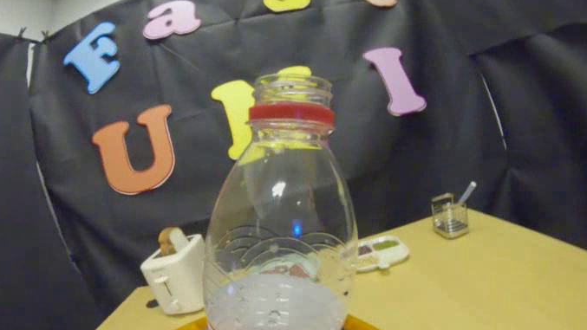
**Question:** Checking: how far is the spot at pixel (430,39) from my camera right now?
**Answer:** about 1009 millimeters

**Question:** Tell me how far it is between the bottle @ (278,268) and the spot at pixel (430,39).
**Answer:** about 1292 millimeters

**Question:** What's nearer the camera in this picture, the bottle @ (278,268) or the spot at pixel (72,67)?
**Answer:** the bottle @ (278,268)

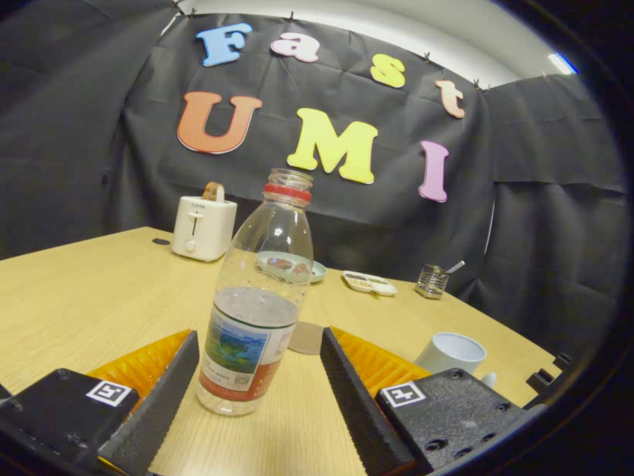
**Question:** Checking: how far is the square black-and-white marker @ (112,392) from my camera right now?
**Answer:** about 50 millimeters

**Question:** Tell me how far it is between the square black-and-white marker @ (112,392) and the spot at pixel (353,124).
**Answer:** about 1113 millimeters

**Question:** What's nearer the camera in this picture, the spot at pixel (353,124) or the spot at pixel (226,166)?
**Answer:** the spot at pixel (226,166)

